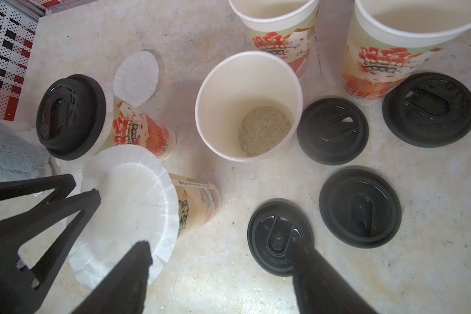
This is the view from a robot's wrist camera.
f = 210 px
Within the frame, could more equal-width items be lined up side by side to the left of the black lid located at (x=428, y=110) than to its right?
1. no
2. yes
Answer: 2.
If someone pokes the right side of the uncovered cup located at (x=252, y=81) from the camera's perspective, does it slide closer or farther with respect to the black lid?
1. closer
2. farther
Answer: 2.
